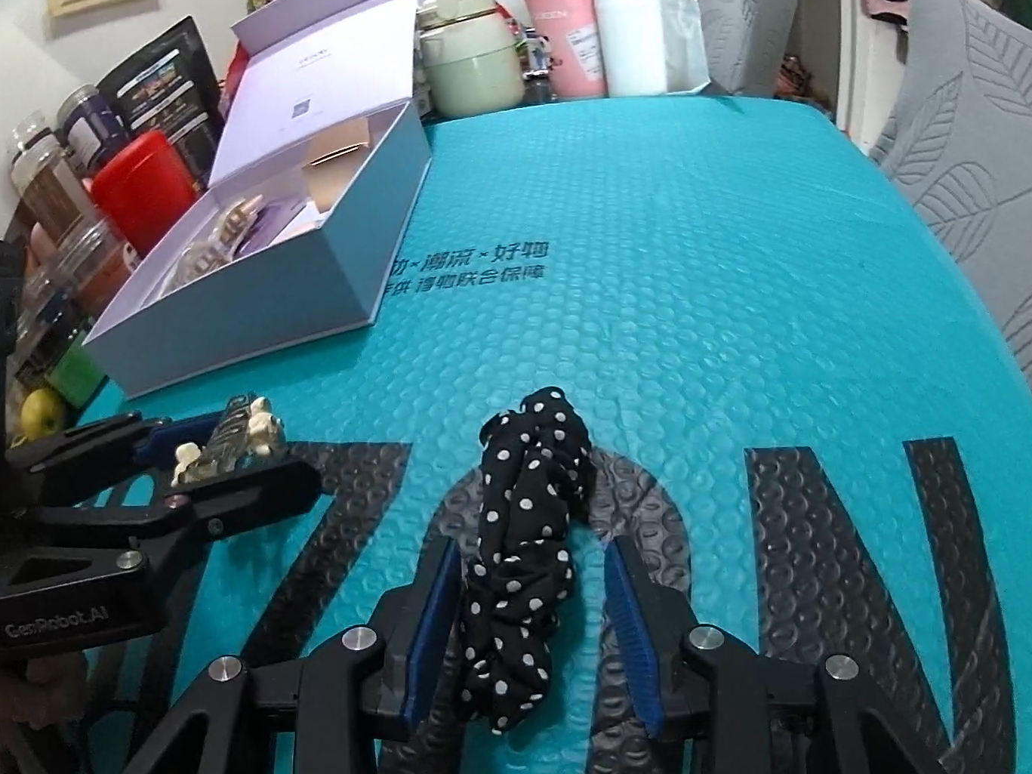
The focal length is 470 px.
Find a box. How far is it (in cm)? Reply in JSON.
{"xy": [321, 123], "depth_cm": 30.8}
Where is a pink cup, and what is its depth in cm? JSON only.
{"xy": [581, 38], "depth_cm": 32.3}
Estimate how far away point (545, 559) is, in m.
0.112
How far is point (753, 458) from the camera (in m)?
0.136
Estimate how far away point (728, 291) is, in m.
0.180
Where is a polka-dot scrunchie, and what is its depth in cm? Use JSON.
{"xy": [535, 467], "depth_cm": 12.4}
